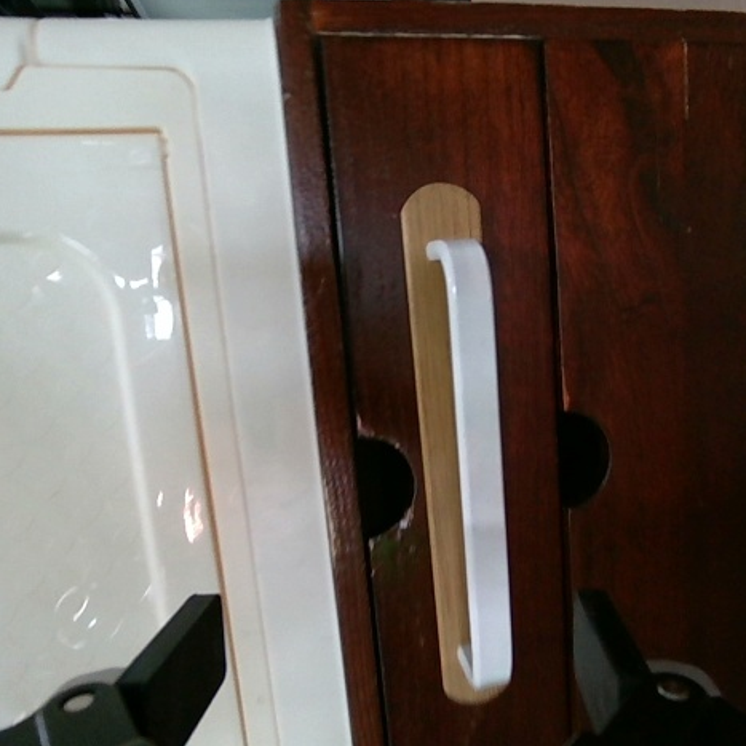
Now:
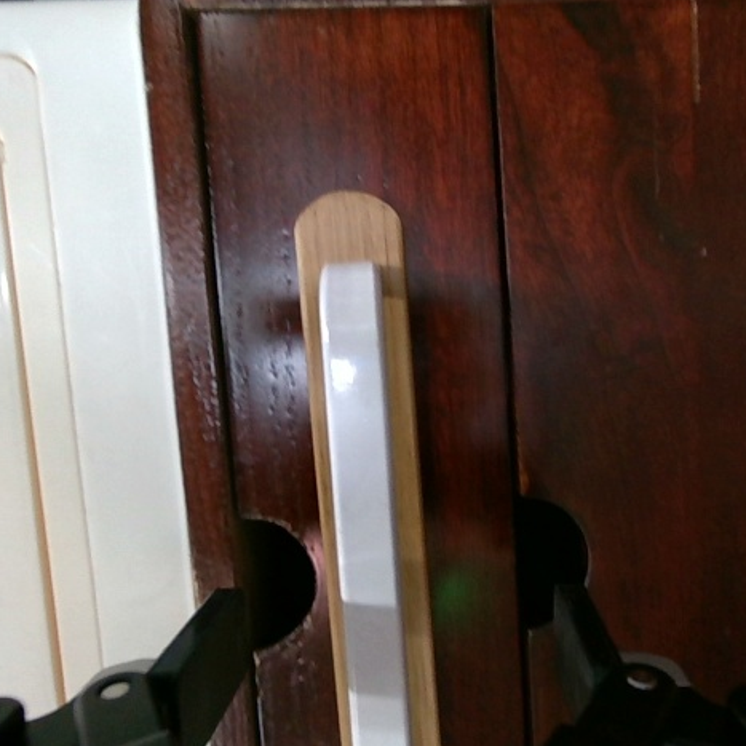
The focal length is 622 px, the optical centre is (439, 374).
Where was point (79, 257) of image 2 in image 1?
[229, 235]
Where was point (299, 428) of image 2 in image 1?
[403, 366]
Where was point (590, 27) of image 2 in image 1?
[614, 62]
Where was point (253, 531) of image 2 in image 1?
[368, 445]
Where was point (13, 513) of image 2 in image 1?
[177, 441]
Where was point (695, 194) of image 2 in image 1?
[684, 187]
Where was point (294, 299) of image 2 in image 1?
[399, 267]
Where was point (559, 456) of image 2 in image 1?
[590, 380]
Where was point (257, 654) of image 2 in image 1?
[372, 539]
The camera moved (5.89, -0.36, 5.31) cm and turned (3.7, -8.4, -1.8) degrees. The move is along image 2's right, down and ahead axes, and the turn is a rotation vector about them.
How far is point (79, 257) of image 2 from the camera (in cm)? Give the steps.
In image 1: (229, 235)
Lens distortion: small
With the camera's turn undone = (229, 235) rotated by (-3.7, 8.4, 1.8) degrees = (332, 276)
Shift in x = 332 - 79 = 253 px
Pixels from centre = 332 - 439 = -107 px
Depth = (focal length · move right - pixels from centre · move ahead) / shift = (622 · 5.89 - (-107) · 5.31) / 253 = (3663.58 - (-568.17)) / 253 = 4231.75 / 253 = 16.7 cm
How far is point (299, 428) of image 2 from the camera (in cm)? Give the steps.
In image 1: (403, 366)
Lens distortion: small
With the camera's turn undone = (403, 366) rotated by (-3.7, 8.4, 1.8) degrees = (494, 407)
Shift in x = 494 - 299 = 195 px
Pixels from centre = 494 - 439 = 55 px
Depth = (focal length · move right - pixels from centre · move ahead) / shift = (622 · 5.89 - 55 · 5.31) / 195 = (3663.58 - 292.05) / 195 = 3371.53 / 195 = 17.3 cm
